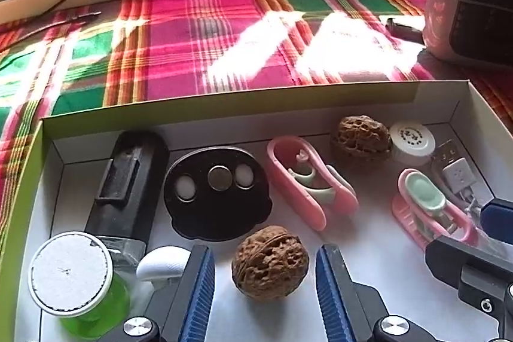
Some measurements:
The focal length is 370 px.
[INFO] the bright checked cloth near x=205, y=25 camera distance: 29 centimeters
[INFO] the walnut near x=271, y=270 range from camera: 13 centimeters
[INFO] the walnut near x=271, y=270 breadth: 3 centimeters
[INFO] the white box near x=492, y=127 z-depth: 18 centimeters
